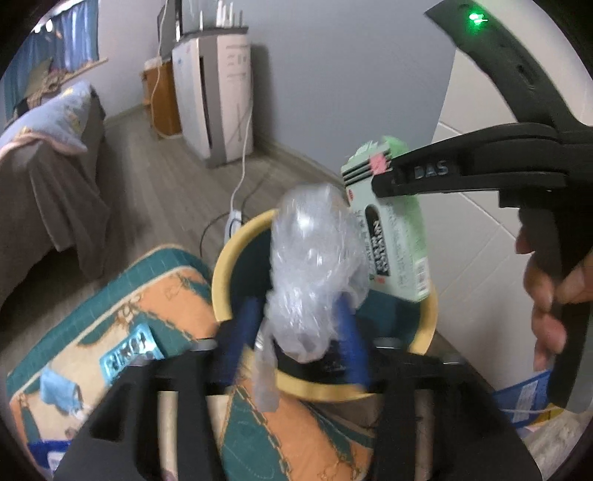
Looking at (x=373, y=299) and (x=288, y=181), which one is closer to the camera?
(x=373, y=299)

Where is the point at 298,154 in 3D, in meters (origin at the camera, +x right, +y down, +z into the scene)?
(0.007, -0.349, 0.835)

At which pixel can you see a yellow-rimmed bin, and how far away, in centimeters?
(222, 281), 22.7 centimeters

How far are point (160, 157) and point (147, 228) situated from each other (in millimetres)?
587

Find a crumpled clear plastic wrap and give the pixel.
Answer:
(315, 259)

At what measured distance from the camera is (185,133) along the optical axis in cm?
96.2

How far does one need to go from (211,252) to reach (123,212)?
0.469 meters

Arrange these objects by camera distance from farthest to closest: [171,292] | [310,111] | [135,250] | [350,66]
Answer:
[310,111]
[135,250]
[350,66]
[171,292]

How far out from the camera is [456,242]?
0.337m

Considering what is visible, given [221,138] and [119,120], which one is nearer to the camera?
[221,138]

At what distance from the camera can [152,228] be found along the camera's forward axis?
2.106ft

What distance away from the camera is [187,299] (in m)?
0.243

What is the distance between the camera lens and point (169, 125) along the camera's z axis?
1137 millimetres

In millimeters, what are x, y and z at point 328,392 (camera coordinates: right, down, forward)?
(26, 124, 160)

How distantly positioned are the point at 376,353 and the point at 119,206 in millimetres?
1013

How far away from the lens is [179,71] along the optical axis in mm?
668

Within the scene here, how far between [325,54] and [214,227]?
63.0cm

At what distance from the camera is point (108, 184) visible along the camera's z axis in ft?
2.717

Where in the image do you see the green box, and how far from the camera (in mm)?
[393,237], 168 mm

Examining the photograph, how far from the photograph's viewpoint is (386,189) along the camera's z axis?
153 mm
